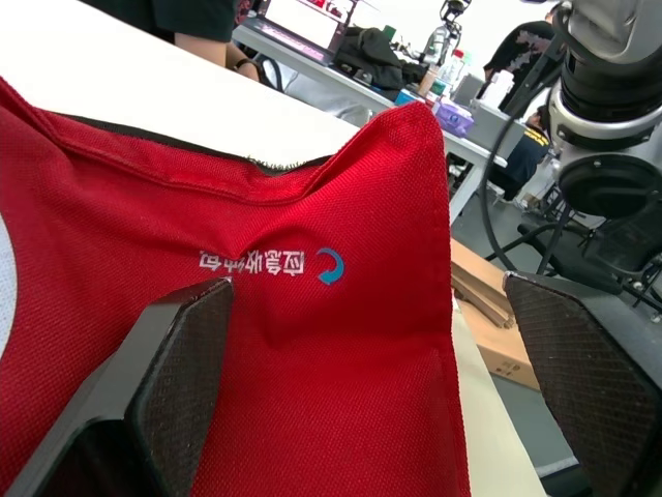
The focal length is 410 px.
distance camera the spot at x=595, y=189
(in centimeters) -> 28.1 cm
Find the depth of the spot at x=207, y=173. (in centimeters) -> 12.9 cm
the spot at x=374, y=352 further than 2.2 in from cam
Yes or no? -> Yes
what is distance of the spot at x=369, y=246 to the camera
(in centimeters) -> 10.2 cm
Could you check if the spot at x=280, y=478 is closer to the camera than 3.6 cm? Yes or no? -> No
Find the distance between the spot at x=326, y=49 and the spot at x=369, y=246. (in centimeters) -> 115.3 cm
